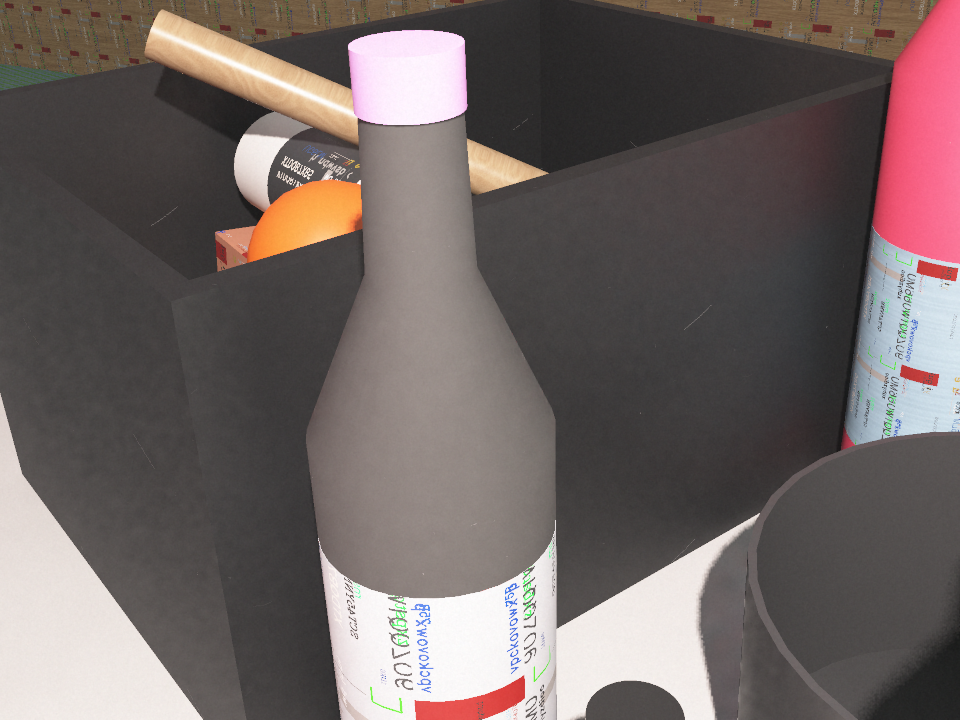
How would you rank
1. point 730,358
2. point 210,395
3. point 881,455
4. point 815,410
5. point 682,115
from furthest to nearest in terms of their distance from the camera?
1. point 682,115
2. point 815,410
3. point 730,358
4. point 881,455
5. point 210,395

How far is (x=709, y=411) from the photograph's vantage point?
0.548m

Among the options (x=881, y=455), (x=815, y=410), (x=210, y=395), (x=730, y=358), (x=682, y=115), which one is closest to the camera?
(x=210, y=395)

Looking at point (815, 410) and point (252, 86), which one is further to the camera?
point (815, 410)

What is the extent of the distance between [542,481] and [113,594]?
0.316 meters

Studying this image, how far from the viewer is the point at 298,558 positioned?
422 millimetres

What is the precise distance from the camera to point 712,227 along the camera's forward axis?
19.64 inches

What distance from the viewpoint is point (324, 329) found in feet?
1.284

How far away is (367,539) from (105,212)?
37.5 centimetres

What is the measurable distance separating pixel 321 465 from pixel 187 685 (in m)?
0.219

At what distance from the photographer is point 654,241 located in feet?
1.571

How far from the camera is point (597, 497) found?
519mm

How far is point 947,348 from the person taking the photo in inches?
20.94

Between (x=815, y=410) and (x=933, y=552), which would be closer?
(x=933, y=552)

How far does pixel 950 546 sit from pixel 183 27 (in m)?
0.422

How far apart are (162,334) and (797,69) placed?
1.291ft

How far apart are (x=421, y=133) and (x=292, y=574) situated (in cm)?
19.9

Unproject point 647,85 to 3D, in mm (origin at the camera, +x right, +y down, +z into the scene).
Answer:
(104, -170, 705)

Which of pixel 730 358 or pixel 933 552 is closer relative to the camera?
pixel 933 552

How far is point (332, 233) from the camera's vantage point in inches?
18.18

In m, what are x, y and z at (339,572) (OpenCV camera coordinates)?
(-0.042, 0.064, 0.343)

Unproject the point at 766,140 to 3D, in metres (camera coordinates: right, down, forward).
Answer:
(0.126, -0.096, 0.500)

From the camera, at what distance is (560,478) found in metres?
0.498
